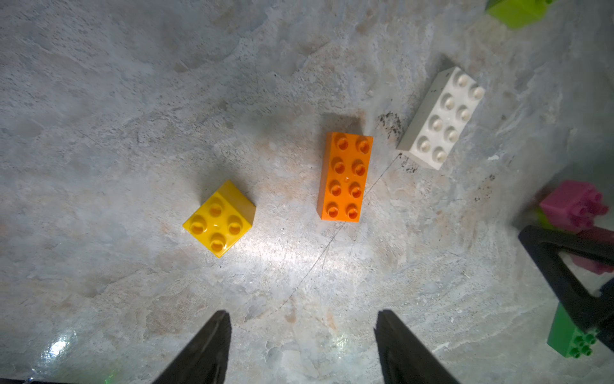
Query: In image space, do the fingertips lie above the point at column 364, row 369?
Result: Yes.
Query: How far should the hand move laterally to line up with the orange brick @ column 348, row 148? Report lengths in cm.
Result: That's 3.3 centimeters to the right.
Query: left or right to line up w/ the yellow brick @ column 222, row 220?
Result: Left, I think.
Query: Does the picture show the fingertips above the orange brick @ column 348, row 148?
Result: No.
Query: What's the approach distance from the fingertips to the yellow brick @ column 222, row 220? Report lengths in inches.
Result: 2.2 inches ahead.
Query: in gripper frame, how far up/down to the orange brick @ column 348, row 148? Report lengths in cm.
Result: Go 4.6 centimeters up.
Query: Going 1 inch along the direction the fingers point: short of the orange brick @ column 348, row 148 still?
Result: Yes.
